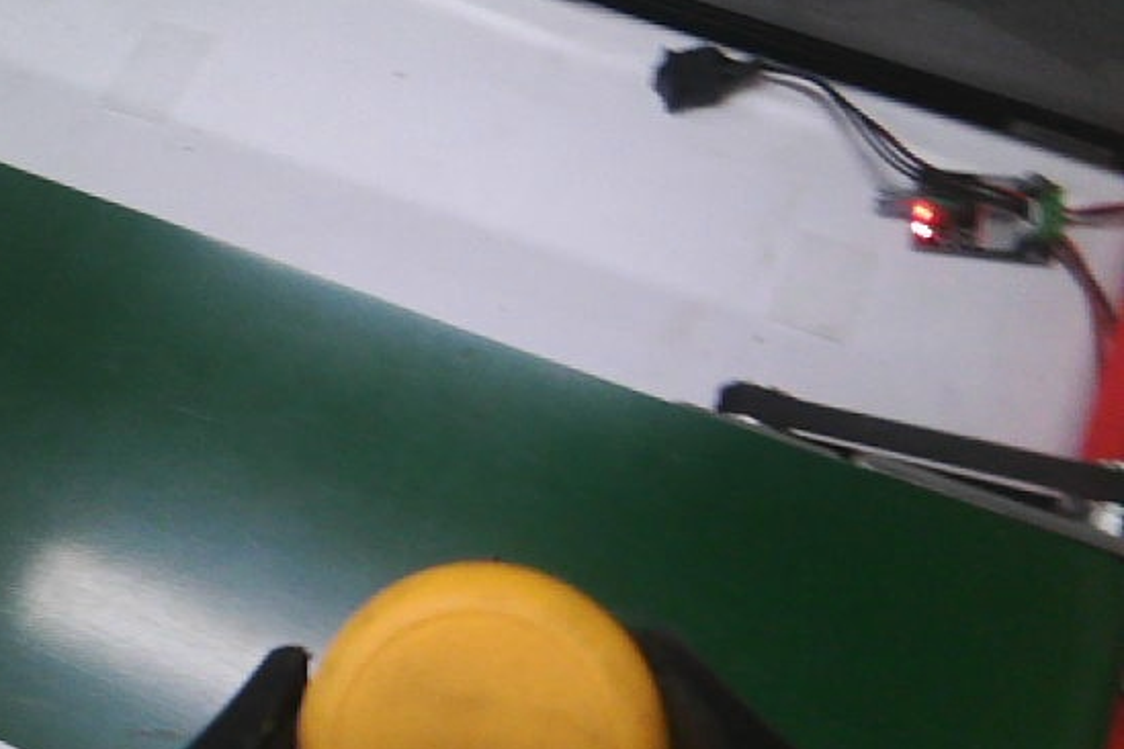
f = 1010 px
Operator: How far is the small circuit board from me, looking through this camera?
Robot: That's 35.6 cm.
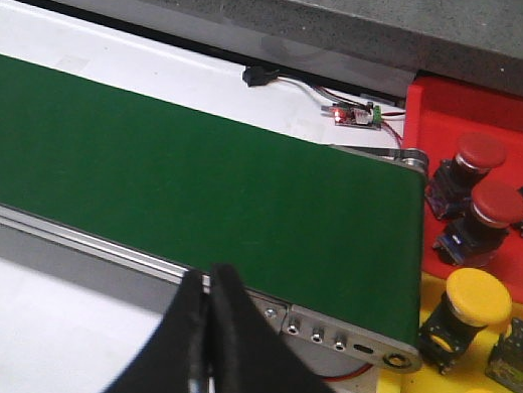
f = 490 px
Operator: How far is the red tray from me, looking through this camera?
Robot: That's 53.1 cm.
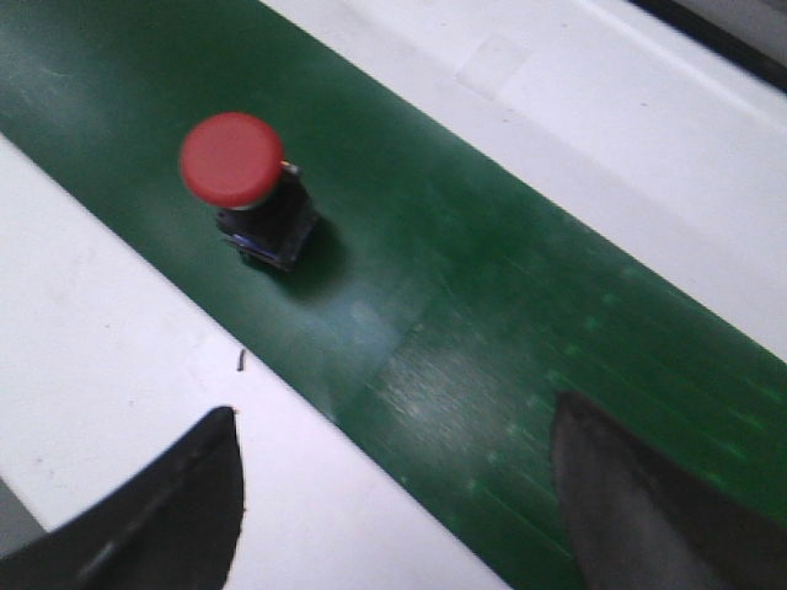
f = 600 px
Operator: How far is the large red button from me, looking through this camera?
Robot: That's 22.8 cm.
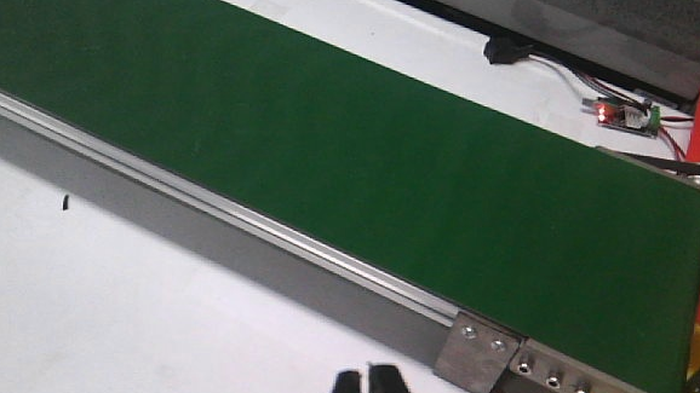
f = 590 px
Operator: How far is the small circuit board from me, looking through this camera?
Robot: That's 49.0 cm.
